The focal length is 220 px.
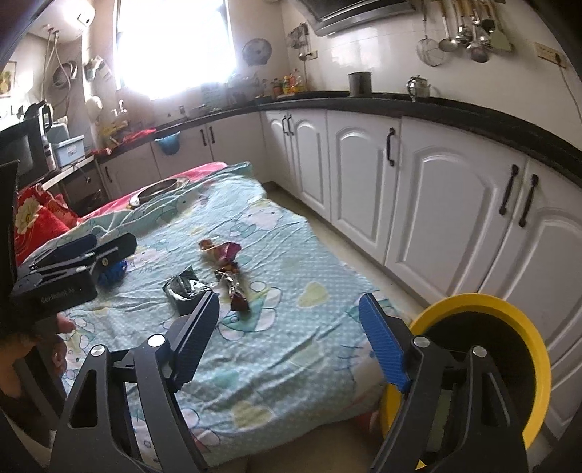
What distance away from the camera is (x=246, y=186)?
50.2cm

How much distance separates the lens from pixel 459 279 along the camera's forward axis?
1.746 feet

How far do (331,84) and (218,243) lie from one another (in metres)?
1.719

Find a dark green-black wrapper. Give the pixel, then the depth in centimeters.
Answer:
(183, 289), 22.7 centimeters

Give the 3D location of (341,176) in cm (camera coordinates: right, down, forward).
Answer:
(23.1, -27.9, 95.3)

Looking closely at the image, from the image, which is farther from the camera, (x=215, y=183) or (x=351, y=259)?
(x=351, y=259)

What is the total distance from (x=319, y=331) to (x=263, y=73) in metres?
2.288

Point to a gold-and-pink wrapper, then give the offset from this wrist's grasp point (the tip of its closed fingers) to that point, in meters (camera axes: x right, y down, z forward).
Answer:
(220,250), offset (-0.091, -0.021, 0.154)

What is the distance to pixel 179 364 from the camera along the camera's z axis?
6.8 cm

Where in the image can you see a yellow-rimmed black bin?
(483, 305)

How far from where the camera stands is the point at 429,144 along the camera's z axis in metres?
0.490

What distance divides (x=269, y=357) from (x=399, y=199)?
68.1 cm

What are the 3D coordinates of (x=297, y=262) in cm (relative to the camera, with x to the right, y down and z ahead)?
(1.0, 2.9, 27.7)

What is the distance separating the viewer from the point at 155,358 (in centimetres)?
6.2

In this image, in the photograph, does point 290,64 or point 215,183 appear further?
point 290,64

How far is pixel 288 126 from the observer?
119.6cm

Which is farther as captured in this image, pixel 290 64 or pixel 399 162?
pixel 290 64

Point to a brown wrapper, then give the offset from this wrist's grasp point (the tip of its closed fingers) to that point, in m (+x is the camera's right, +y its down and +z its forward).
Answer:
[232, 287], offset (-0.063, 0.017, 0.108)

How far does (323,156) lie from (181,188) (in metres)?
0.715

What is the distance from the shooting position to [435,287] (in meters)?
0.635

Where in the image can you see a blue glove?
[112,271]

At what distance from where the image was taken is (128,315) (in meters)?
0.220

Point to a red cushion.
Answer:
(39, 215)
